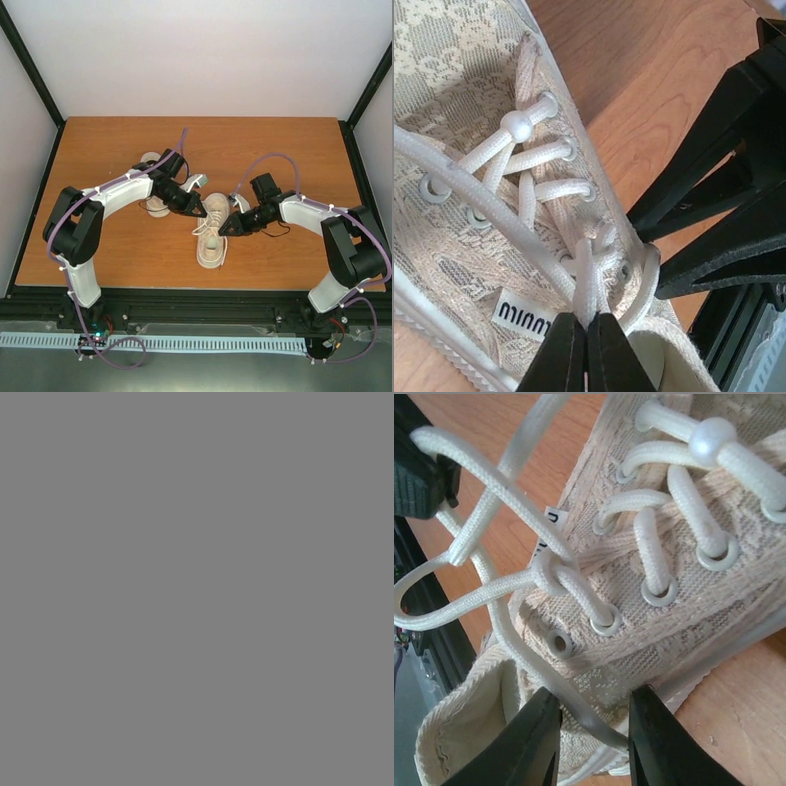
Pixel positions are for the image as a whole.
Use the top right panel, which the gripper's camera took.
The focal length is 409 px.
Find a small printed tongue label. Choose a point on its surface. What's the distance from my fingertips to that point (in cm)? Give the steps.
Where the fingertips would meet: at (587, 337), depth ≈ 9.5 cm
Small printed tongue label: at (527, 321), depth ≈ 12.7 cm
Forward = object depth - fingertip depth = 12.7 - 9.5 = 3.2 cm
Right of the fingertips ≈ -1.8 cm
Down from the fingertips ≈ 0.7 cm
Distance = √(forward² + right² + down²) = √(3.2² + (-1.8)² + 0.7²) = 3.7 cm
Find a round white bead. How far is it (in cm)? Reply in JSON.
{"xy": [516, 125], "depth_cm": 12.1}
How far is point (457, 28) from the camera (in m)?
0.122
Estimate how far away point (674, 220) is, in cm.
17.0
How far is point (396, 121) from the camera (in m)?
0.121
